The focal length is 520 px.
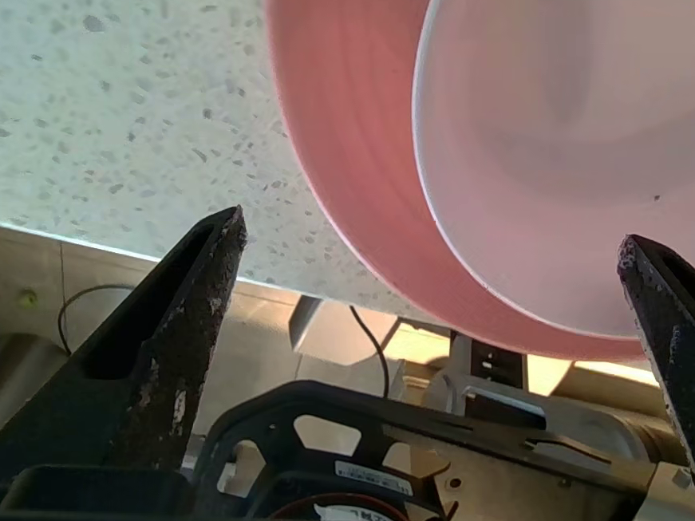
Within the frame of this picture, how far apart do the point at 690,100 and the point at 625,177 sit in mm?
28

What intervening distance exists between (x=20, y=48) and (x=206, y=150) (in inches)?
2.24

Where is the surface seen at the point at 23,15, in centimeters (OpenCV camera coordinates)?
(-8.9, -6.7, 14.9)

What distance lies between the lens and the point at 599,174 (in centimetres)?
15.3

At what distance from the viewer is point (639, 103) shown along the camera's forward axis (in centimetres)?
14.5

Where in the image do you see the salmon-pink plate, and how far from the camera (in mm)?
(353, 124), 141 mm

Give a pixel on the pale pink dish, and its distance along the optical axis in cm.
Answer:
(632, 142), 14.9 cm

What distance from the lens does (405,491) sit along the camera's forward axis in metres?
0.25

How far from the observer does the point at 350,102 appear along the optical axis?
0.456ft

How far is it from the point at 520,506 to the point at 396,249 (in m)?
0.20

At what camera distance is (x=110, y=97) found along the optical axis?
6.16 inches

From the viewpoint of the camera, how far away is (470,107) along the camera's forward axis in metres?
0.15

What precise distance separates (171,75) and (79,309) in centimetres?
124.7

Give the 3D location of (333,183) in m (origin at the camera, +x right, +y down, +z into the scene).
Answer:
(-0.003, -0.021, 0.141)

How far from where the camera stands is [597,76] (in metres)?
0.14

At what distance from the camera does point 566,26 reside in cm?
13.9
